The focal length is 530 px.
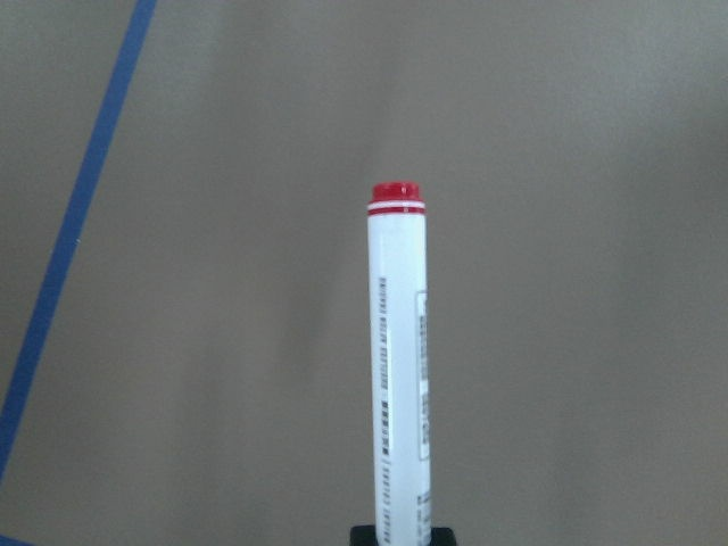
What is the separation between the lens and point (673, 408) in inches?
10.25

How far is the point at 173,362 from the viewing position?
0.834 ft

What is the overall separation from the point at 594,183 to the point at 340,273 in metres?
0.136

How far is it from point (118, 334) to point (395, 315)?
0.597 feet

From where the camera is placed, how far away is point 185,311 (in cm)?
25.6

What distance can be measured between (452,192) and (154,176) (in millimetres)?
147

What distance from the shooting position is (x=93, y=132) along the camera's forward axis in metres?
0.258

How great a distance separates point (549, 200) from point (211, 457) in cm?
20.8

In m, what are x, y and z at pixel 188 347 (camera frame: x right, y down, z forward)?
(-0.085, 0.035, 0.255)

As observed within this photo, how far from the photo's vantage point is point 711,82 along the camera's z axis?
0.273 m

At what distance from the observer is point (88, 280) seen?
254mm

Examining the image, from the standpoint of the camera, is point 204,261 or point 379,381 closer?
point 379,381

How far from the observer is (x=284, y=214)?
0.260 m

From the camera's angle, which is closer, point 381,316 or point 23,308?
point 381,316

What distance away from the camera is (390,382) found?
12.4cm

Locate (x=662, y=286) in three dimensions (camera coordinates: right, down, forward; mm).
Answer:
(149, 5, 264)

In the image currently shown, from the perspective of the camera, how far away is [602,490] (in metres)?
0.257

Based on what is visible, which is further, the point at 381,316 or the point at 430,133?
the point at 430,133

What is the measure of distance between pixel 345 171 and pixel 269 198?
40mm

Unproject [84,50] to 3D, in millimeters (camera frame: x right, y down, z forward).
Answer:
(-138, -111, 259)

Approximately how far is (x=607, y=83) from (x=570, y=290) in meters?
0.109
